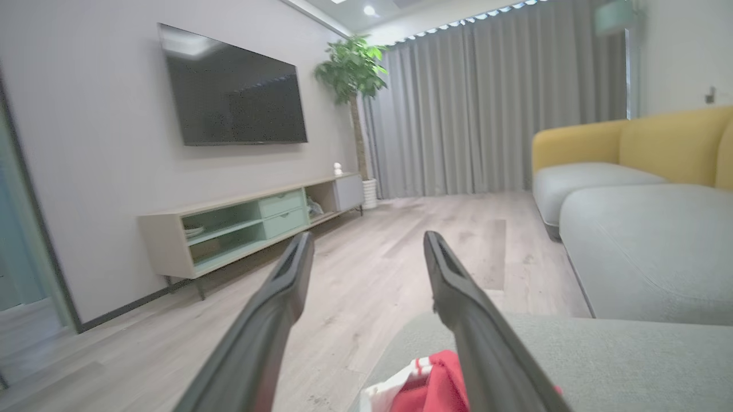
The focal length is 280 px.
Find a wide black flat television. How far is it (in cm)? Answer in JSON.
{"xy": [235, 95], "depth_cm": 201.4}
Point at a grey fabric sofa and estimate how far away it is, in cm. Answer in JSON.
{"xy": [647, 252], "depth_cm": 62.1}
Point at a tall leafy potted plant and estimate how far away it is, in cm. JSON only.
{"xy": [350, 68], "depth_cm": 295.5}
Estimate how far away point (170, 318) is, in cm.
139.9
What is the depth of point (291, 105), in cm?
252.0
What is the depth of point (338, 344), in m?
1.027
